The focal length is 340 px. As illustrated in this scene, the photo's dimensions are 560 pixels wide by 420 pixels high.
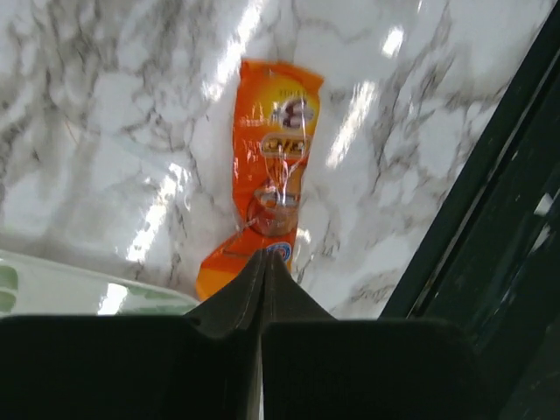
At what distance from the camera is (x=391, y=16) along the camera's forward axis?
0.258 meters

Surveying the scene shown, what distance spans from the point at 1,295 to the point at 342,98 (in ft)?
0.924

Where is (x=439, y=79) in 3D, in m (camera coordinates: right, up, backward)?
(0.126, 0.108, -0.271)

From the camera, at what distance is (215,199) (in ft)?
0.838

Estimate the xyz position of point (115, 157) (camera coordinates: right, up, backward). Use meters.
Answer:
(-0.117, 0.040, -0.240)

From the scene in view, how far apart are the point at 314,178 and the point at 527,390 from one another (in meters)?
0.295

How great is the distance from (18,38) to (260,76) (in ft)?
0.523

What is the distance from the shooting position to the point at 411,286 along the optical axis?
295 millimetres

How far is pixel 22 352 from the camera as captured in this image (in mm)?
32

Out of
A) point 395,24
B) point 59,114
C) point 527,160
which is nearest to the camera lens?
point 59,114

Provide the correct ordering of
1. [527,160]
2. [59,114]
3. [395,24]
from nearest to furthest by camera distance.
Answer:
[59,114] → [395,24] → [527,160]

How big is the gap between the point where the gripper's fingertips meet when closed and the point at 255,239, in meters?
0.078

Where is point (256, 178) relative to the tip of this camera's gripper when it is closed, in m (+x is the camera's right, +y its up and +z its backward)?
(-0.010, 0.042, -0.072)

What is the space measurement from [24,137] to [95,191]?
56 millimetres

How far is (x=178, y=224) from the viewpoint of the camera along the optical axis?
0.254 m

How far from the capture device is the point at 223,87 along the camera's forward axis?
0.804ft

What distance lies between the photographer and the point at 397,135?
27.2 centimetres

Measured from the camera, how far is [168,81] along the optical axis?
239mm

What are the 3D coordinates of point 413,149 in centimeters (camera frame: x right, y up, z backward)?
(10.6, 5.2, -27.6)

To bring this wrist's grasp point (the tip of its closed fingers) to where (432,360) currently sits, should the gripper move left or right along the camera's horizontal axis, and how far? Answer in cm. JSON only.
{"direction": "right", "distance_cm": 2.0}

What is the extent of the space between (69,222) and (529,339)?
0.407 meters

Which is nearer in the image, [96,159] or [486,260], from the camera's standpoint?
[96,159]

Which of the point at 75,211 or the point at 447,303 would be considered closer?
the point at 75,211

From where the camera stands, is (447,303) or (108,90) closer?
(108,90)

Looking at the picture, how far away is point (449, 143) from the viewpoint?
0.919 feet

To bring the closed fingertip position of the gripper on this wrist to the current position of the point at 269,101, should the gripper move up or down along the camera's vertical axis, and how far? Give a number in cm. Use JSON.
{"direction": "up", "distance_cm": 9.1}

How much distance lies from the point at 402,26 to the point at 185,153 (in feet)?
0.626
